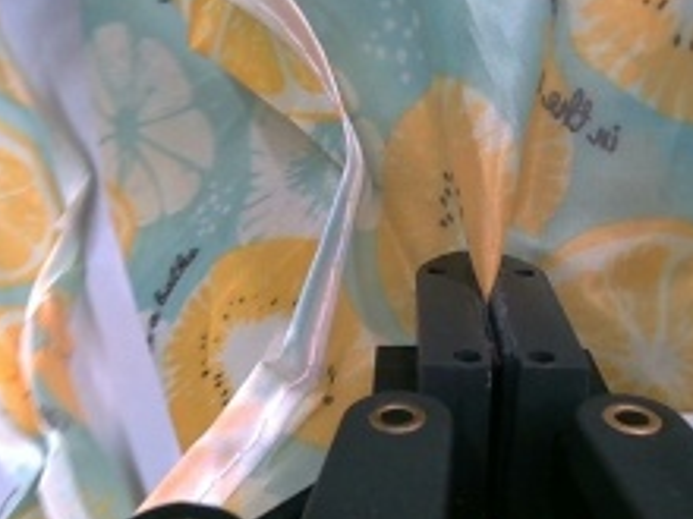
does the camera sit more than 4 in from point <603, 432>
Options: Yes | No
No
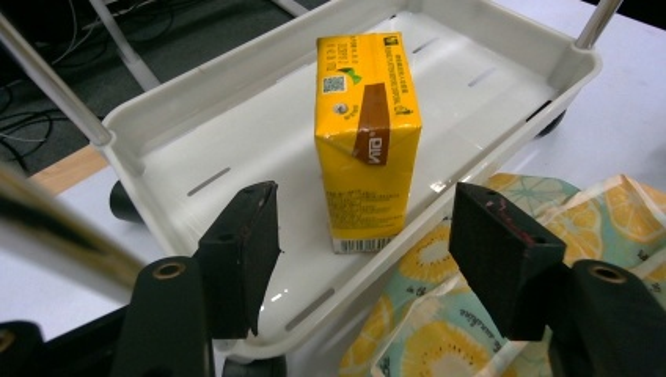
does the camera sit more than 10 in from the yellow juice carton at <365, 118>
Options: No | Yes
No
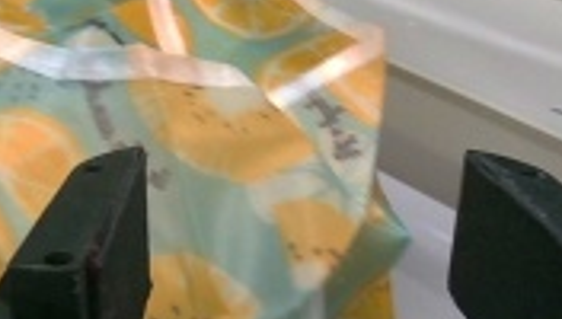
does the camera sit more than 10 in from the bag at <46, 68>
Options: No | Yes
No
